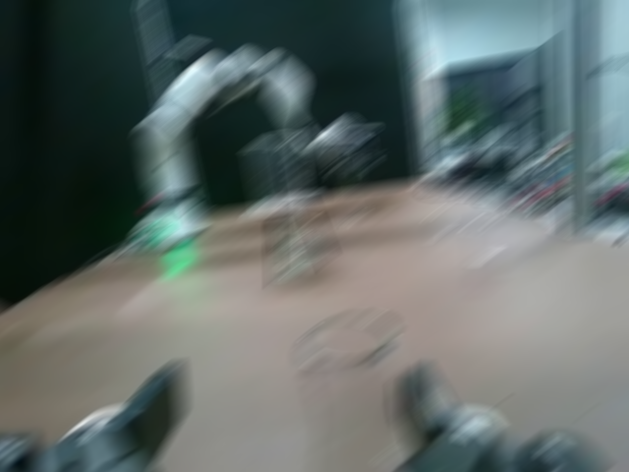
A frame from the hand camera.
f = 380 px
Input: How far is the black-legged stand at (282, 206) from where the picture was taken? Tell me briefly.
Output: 667 mm.
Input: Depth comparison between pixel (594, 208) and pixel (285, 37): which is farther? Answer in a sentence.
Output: Pixel (285, 37) is farther.
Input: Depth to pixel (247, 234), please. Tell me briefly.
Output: Around 1184 mm.
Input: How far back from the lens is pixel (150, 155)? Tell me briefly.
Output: Estimated at 1145 mm.
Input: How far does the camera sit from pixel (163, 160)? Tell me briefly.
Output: Looks like 1159 mm.
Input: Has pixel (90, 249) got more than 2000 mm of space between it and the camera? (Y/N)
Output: N
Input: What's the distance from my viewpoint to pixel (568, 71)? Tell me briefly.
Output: Approximately 632 mm.
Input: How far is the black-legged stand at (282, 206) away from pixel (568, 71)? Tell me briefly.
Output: 532 mm or so.
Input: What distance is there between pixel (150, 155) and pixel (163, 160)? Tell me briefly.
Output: About 38 mm, straight-line.
